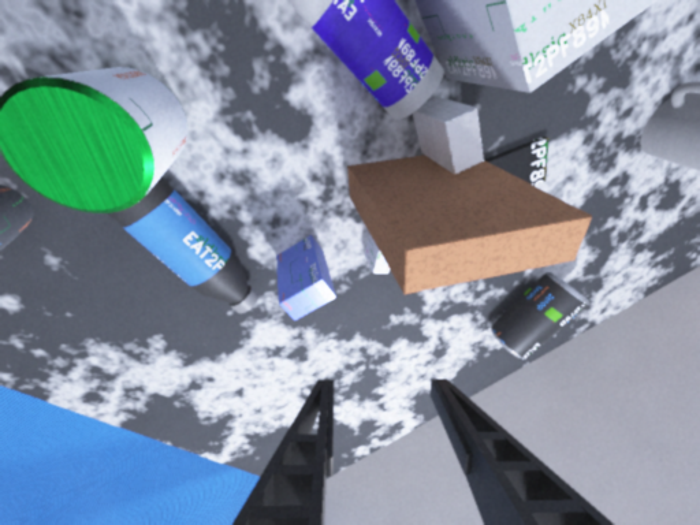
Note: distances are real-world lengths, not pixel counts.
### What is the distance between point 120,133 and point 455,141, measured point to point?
~9 inches

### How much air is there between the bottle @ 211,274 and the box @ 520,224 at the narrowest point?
~5 inches

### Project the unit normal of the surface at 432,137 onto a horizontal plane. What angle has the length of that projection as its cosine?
~0 degrees

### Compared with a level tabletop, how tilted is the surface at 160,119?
~90 degrees

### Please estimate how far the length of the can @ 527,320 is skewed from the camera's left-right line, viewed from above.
~56 degrees

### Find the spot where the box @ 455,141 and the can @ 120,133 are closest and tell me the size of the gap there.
~8 inches

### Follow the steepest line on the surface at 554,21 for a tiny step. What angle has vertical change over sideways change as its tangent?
~0 degrees

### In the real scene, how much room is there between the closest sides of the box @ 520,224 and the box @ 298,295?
~2 inches

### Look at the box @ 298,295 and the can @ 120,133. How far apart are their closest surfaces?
~5 inches

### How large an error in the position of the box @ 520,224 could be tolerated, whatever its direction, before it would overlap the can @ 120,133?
~6 inches

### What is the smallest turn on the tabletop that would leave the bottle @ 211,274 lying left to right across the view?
~62 degrees

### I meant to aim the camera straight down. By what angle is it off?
~36 degrees

